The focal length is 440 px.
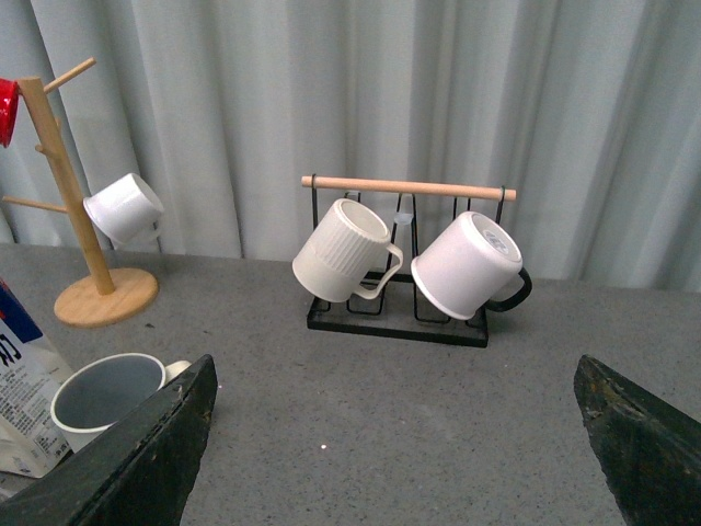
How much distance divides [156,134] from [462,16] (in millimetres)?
446

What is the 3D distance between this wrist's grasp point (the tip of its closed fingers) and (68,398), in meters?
0.351

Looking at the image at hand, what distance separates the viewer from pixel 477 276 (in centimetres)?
45.2

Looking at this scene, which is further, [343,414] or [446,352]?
[446,352]

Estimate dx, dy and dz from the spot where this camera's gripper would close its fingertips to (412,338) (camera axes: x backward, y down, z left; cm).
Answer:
(-44.1, 6.4, -6.8)

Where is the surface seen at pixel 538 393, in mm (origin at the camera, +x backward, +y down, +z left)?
(-463, 134, -200)

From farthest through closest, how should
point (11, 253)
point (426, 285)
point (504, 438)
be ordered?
point (11, 253) → point (426, 285) → point (504, 438)

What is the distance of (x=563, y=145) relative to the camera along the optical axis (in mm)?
587

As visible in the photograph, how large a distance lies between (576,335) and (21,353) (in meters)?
0.583

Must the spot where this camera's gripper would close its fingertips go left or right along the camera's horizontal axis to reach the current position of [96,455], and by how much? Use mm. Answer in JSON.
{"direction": "left", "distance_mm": 47}

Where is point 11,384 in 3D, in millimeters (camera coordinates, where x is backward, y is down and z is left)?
(-328, 88, 258)

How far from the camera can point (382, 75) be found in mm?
558

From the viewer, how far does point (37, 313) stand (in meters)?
0.589

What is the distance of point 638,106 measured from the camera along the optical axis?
56.3cm

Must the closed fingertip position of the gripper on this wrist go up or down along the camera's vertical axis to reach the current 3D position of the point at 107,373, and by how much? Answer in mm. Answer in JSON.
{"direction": "down", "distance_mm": 67}

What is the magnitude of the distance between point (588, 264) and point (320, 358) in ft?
1.502

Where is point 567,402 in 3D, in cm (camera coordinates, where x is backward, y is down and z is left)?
(-45.3, 14.1, -22.7)

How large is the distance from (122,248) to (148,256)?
2.57 inches

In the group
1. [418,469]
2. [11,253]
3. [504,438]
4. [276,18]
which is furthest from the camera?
[11,253]

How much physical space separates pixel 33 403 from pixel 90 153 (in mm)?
415

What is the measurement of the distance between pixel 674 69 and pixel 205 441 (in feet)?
2.208

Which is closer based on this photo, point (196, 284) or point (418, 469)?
point (418, 469)

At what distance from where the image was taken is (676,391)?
1.532ft

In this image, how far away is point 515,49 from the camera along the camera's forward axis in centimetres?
52.2

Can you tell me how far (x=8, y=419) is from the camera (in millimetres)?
329

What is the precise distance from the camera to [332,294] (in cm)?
50.8

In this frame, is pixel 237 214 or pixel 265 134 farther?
pixel 237 214
